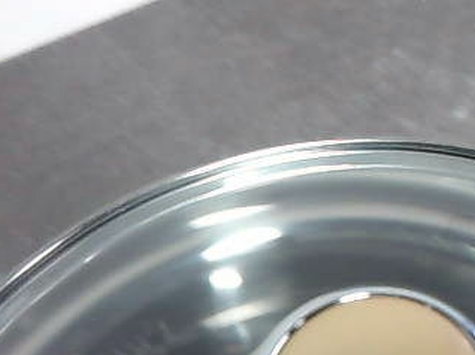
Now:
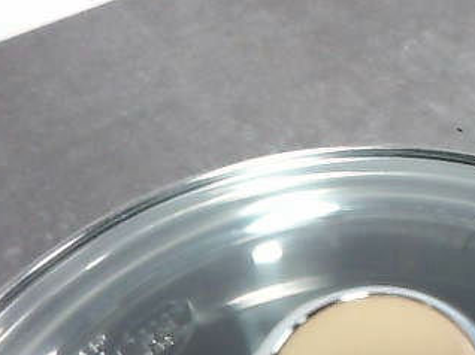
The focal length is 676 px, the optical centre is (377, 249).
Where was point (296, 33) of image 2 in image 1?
[271, 54]
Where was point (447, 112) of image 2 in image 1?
[418, 128]
